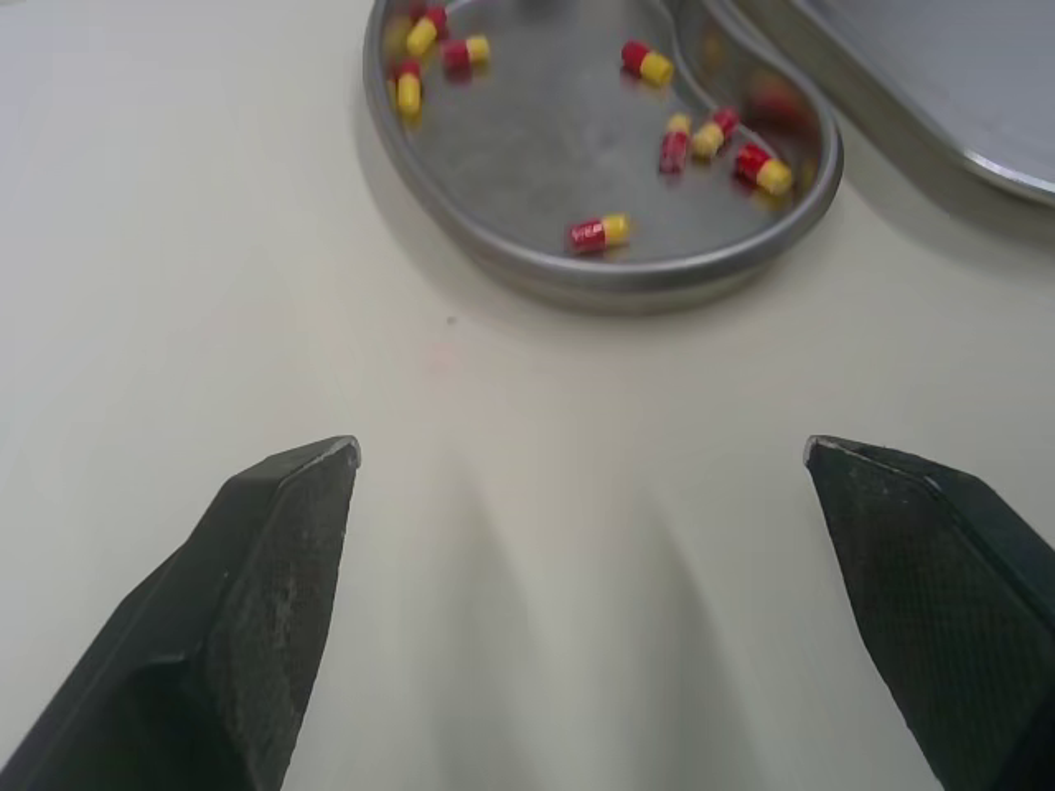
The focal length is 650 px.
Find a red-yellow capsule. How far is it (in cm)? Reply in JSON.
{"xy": [599, 234], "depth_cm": 17.1}
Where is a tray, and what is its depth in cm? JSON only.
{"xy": [525, 149], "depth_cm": 19.6}
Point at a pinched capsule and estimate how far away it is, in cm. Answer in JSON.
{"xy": [643, 61], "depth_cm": 20.4}
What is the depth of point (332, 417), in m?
0.15
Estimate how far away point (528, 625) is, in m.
0.14
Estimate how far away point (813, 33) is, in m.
0.19
